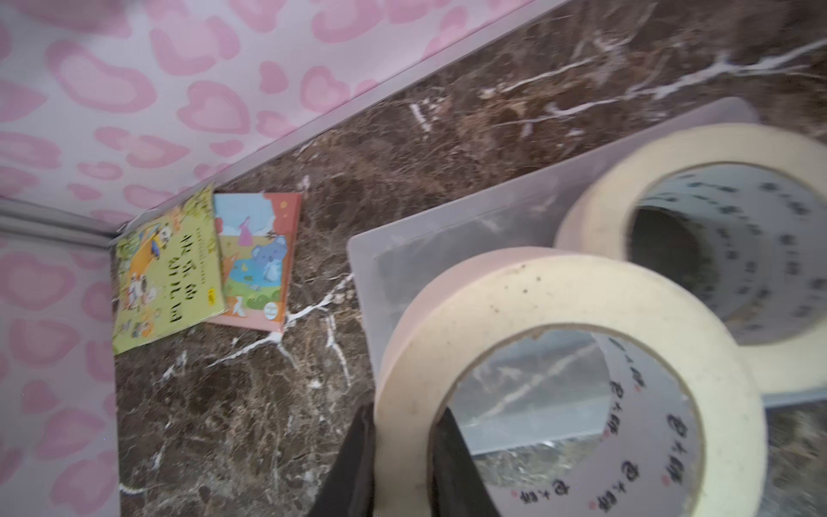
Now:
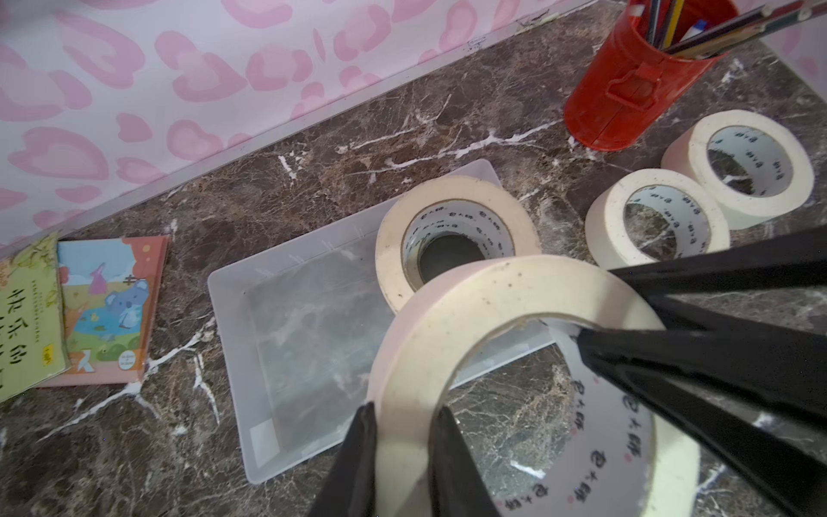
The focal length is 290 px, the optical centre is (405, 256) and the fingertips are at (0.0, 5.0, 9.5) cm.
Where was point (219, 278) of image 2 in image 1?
[360, 243]
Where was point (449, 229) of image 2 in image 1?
[655, 203]
